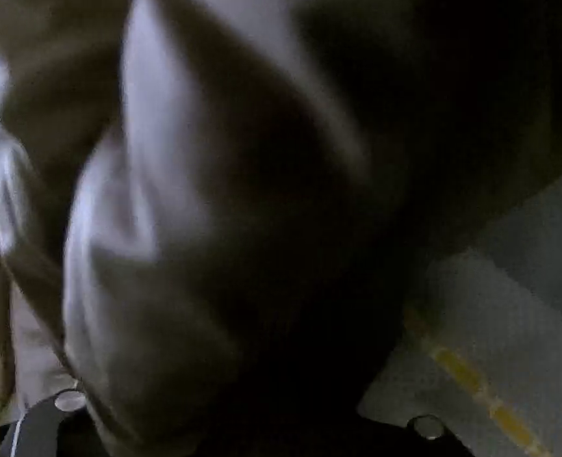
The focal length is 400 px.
distance camera to the spot at pixel (x=502, y=381)	9.1 centimetres
the spot at pixel (x=514, y=336) depth	9.0 centimetres
measured depth of the spot at pixel (x=503, y=339)	9.2 centimetres
the spot at pixel (x=466, y=362) z-depth	9.8 centimetres
distance camera to the spot at pixel (x=498, y=296)	9.4 centimetres
the spot at pixel (x=422, y=387) depth (from camera)	10.7 centimetres
the spot at pixel (x=453, y=380) camera depth	10.0 centimetres
